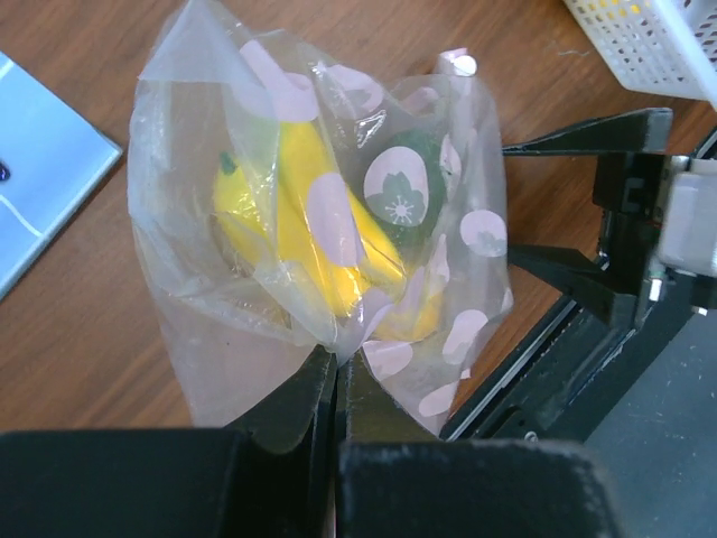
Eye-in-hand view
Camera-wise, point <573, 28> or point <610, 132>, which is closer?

Point <610, 132> sits closer.

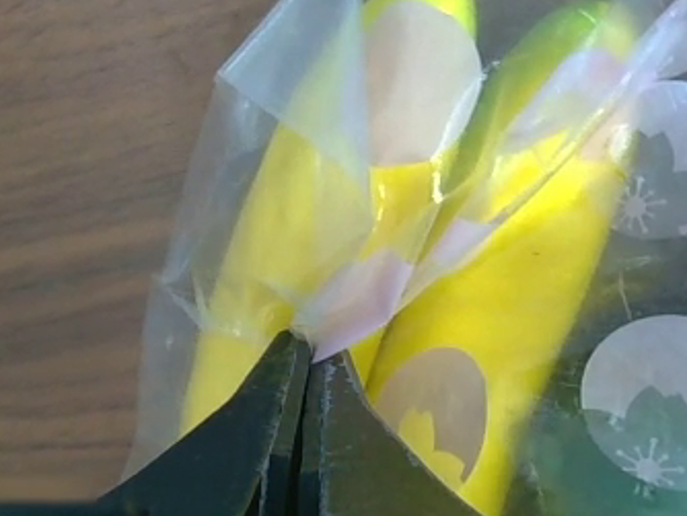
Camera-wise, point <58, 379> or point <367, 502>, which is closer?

Point <367, 502> sits closer.

